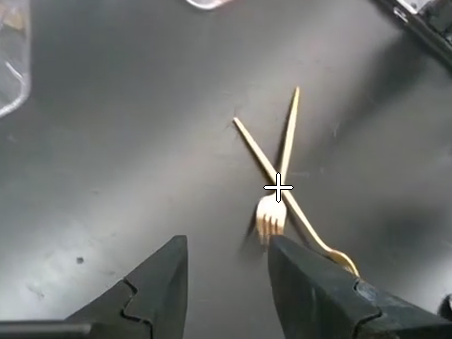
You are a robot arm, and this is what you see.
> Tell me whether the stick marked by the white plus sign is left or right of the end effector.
right
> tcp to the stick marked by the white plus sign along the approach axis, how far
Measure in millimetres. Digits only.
218
